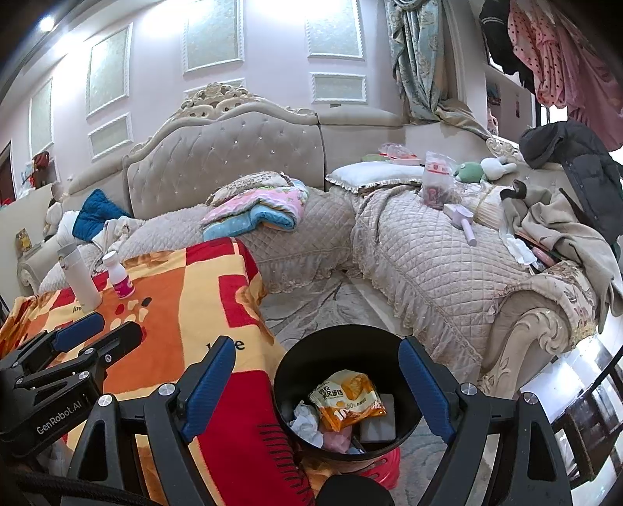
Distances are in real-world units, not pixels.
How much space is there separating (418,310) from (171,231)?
1.174 meters

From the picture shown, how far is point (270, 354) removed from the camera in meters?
0.343

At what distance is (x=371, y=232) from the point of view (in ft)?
3.540

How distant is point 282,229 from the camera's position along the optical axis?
1.082 metres

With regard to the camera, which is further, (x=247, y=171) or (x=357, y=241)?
(x=247, y=171)

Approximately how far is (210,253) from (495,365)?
0.821m

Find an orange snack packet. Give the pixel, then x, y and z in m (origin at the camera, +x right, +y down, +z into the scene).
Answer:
(346, 399), at (0.053, 0.196, 0.347)

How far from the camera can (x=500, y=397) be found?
434 mm

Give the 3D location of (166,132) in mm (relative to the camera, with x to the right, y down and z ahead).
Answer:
(-1052, -1038, 1255)

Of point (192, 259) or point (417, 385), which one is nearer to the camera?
point (417, 385)

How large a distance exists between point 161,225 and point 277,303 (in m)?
0.794

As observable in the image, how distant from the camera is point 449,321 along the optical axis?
61.7cm

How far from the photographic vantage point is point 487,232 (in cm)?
74.3

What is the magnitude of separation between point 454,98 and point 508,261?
4.499 feet

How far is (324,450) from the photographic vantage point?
20.6cm

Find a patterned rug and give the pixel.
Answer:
[322, 307]

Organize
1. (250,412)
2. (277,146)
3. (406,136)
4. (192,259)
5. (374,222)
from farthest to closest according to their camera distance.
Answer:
(406,136) > (277,146) > (374,222) > (192,259) > (250,412)

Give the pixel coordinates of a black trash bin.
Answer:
[304,362]

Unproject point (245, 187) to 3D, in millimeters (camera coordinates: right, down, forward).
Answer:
(-345, -453, 1121)

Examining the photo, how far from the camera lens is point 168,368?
0.273 metres

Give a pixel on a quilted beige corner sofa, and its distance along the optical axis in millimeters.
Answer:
(428,265), 721 millimeters
